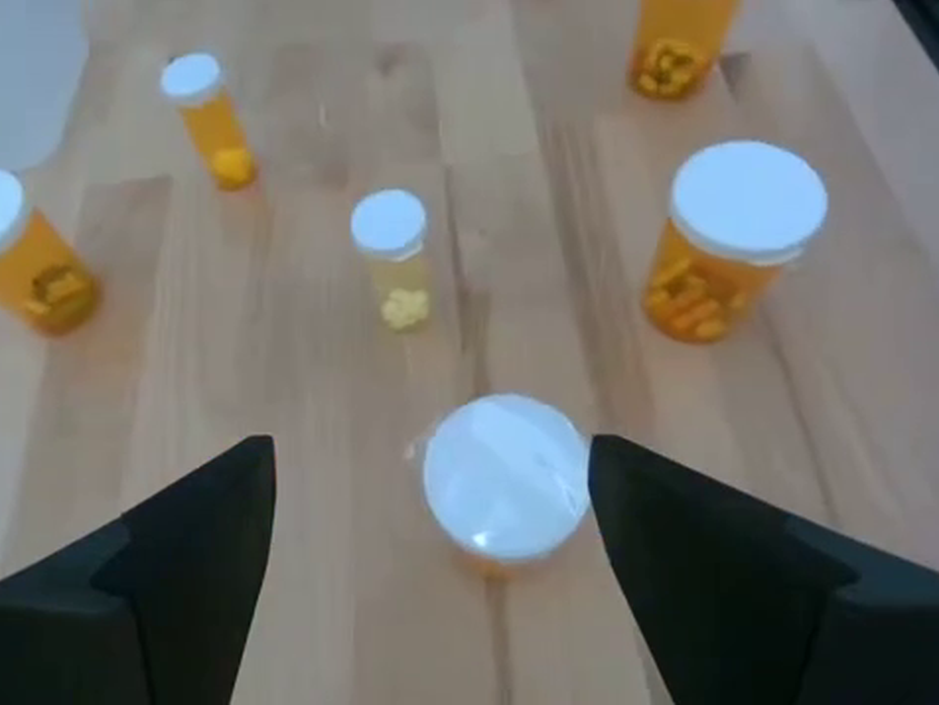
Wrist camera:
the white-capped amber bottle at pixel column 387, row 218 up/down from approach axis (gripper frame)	25mm up
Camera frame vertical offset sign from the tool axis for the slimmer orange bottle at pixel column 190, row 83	Up
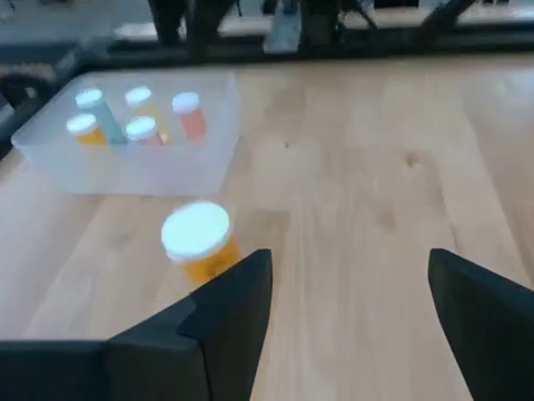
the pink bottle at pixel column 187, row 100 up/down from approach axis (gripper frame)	31mm up
